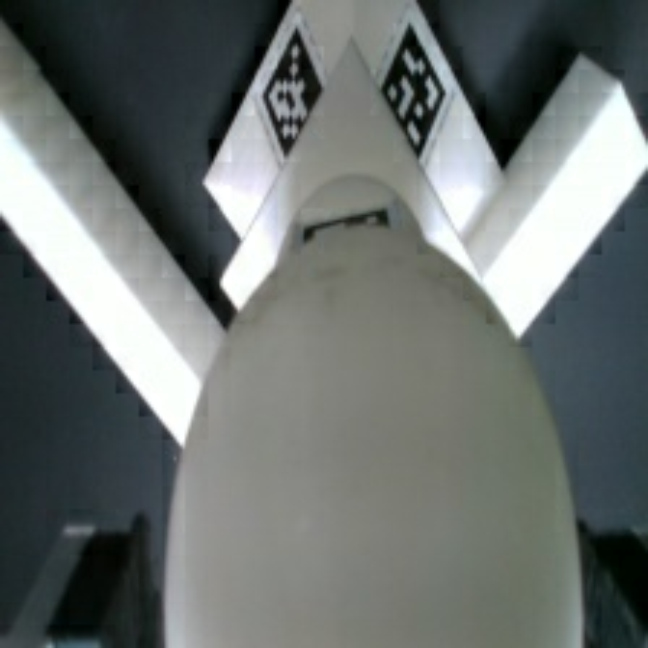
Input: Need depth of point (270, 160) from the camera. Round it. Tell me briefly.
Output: That's 19 centimetres.
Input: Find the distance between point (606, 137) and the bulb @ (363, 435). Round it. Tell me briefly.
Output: Around 14 centimetres, point to point.
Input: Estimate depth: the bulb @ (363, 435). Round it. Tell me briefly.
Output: Looks like 6 centimetres.
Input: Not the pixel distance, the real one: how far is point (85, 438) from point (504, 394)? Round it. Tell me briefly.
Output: 23 centimetres or so.
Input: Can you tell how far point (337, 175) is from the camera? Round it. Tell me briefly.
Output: I'd say 13 centimetres.
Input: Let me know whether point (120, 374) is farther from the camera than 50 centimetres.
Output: No
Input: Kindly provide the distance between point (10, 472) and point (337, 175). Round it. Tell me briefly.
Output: About 22 centimetres apart.
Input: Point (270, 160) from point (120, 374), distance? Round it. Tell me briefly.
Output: I get 10 centimetres.
